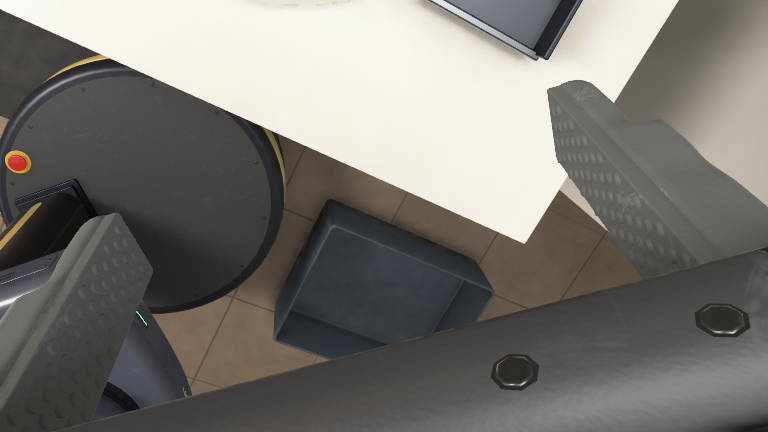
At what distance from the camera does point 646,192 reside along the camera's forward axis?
101 millimetres

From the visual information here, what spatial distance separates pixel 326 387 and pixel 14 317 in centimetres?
8.9

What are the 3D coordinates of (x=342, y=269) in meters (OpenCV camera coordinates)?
(-0.116, 0.150, 1.695)

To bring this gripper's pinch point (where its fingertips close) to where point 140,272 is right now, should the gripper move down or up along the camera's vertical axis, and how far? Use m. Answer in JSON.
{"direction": "down", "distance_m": 0.023}

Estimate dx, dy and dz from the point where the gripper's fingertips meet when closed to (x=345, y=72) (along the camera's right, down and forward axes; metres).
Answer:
(-0.024, -0.126, 0.410)

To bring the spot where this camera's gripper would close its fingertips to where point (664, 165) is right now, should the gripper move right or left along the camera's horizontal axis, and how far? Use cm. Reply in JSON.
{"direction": "right", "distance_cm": 6.0}

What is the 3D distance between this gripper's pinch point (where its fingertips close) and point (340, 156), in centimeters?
44.4

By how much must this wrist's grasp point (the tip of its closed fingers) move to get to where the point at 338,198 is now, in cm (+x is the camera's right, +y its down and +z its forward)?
(-11.0, -3.9, 146.4)

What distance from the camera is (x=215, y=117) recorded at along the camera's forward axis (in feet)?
4.034

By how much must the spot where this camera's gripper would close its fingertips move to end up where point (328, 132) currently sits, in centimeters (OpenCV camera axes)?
(-4.2, -7.2, 42.9)

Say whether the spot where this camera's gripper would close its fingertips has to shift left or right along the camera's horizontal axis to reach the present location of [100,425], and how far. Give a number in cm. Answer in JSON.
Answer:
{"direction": "left", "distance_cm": 2.1}

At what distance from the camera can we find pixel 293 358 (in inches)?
70.69

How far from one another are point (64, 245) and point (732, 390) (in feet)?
4.070

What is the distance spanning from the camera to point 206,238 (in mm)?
1337

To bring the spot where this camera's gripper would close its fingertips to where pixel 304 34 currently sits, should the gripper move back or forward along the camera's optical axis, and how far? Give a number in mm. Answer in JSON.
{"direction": "forward", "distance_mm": 391}

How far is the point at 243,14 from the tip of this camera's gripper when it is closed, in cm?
42.9

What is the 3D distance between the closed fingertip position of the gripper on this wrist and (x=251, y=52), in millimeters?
429

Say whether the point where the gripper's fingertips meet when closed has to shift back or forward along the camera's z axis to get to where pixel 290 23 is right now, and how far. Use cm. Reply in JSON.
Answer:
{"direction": "forward", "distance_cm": 38.6}

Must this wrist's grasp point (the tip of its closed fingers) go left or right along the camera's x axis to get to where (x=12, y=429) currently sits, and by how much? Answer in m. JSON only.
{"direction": "left", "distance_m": 0.050}

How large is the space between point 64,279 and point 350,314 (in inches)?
64.84
